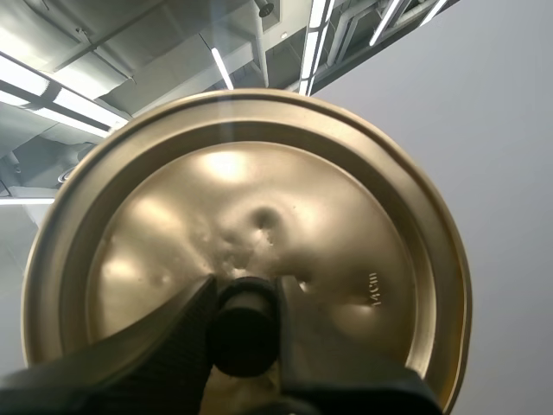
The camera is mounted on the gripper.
the surface at (89, 13) camera depth: 1.9 m
the surface at (472, 98) depth estimate: 0.5 m
more distant: the surface at (270, 17) or the surface at (431, 55): the surface at (270, 17)
the surface at (32, 31) z-depth: 1.8 m
line length the surface at (32, 31) to the surface at (1, 271): 1.3 m
sensor-to-surface at (165, 15) distance: 2.1 m
the surface at (1, 271) camera range: 1.8 m
